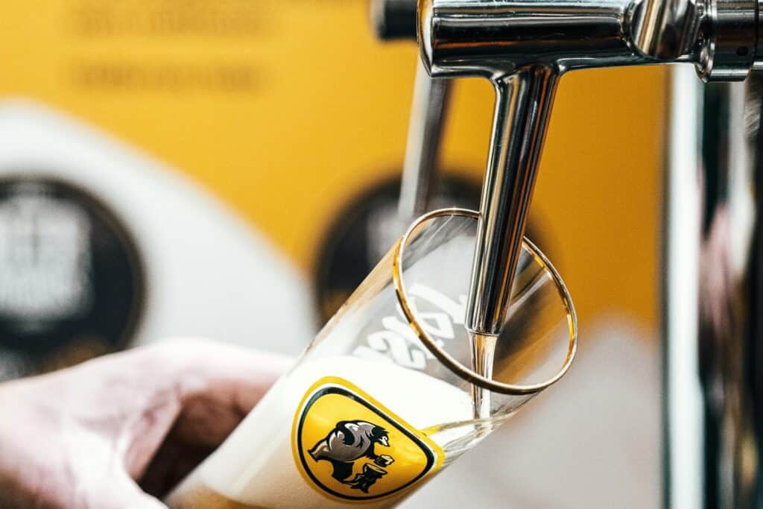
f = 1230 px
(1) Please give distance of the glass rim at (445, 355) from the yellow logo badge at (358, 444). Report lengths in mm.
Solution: 53
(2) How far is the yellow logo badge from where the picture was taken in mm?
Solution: 378
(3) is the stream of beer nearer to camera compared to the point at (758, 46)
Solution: No
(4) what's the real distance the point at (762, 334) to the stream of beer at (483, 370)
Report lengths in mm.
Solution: 88
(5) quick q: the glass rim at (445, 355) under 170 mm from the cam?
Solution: No
